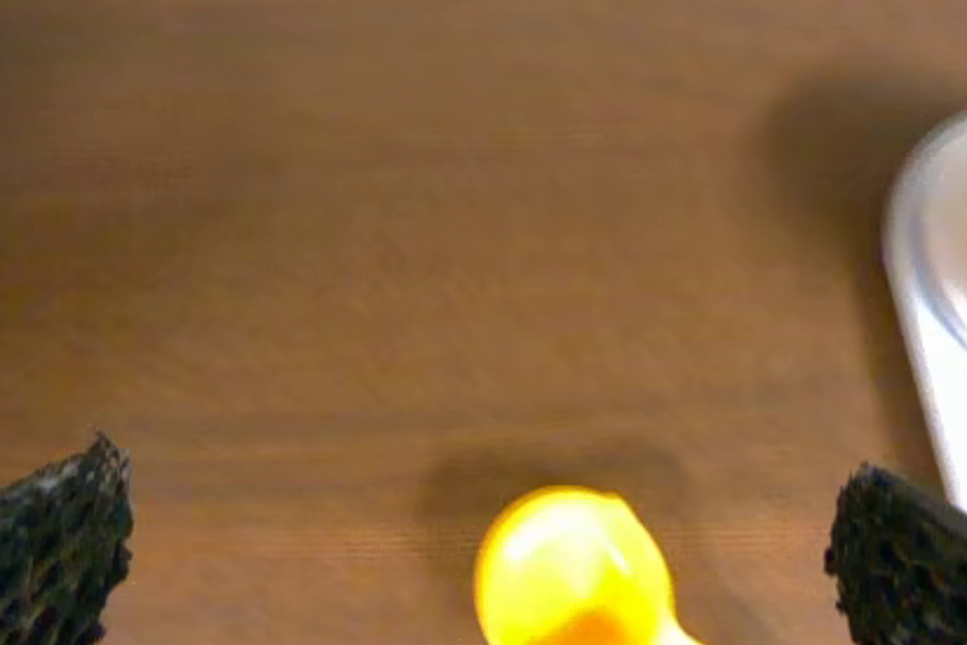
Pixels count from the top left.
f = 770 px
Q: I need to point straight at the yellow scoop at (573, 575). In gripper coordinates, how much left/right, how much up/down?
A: Shift 3.0 centimetres to the right and 16.4 centimetres down.
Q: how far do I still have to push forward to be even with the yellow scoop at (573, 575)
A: Close to 12.5 centimetres.
